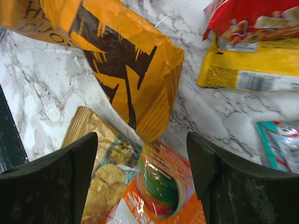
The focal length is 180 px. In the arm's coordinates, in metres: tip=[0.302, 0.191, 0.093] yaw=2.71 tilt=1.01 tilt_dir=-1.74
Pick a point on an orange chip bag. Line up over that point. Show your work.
Orange chip bag: at (126, 60)
Spot straight below the gripper: (142, 135)
Error right in the picture ~ 0.014 m (measured in the arm's xy plane; from this camera angle, the point appears left of the landing spot)
Error up in the picture ~ 0.043 m
Picture right, in the arm's axes = (cos(yaw), sin(yaw)) = (cos(2.71), sin(2.71)) = (-0.908, 0.418)
Picture up, in the arm's axes = (-sin(yaw), cos(yaw)) = (-0.418, -0.908)
Move = error right * picture right + error up * picture up = 0.014 * (-0.908, 0.418) + 0.043 * (-0.418, -0.908) = (-0.031, -0.033) m
New position = tip + move = (0.302, 0.191) + (-0.031, -0.033) = (0.271, 0.158) m
Distance to move = sqrt((-0.031)**2 + (-0.033)**2) = 0.045 m
Lined up before the move (within 0.02 m)? 0.045 >= 0.02, so no
